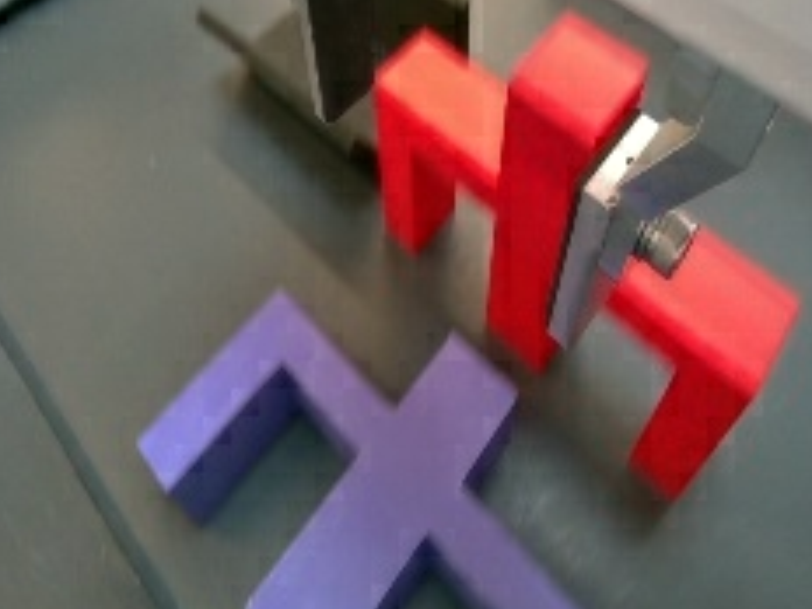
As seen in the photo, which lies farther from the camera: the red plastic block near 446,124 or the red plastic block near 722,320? The red plastic block near 446,124 is farther.
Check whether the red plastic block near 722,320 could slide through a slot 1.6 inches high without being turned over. No
